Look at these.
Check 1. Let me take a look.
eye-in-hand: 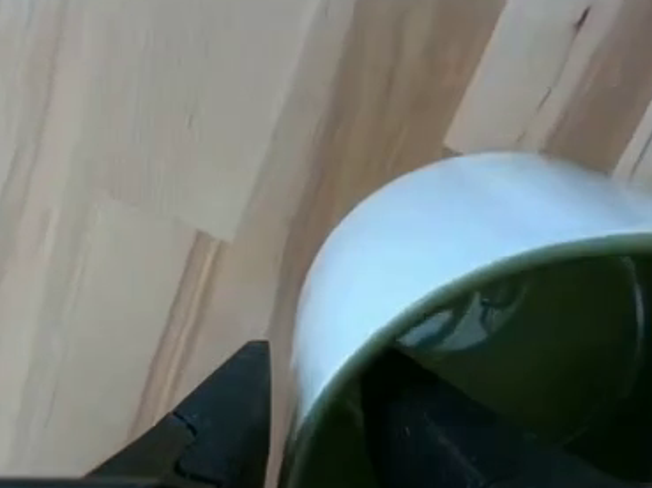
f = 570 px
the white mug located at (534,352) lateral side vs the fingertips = right
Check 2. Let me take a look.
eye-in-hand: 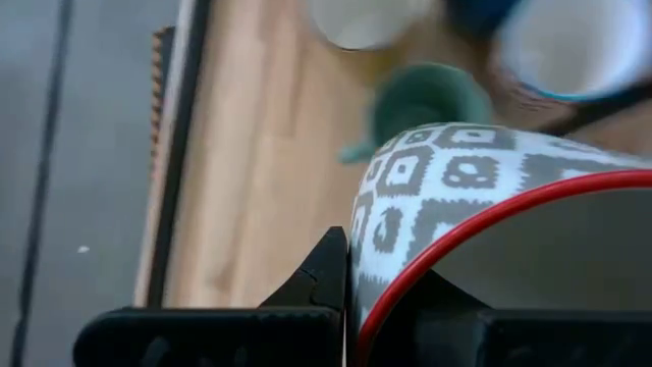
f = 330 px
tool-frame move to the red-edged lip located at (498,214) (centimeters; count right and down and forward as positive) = +2.0, -3.1, -4.3
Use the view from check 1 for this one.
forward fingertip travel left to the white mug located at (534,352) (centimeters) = 4.1
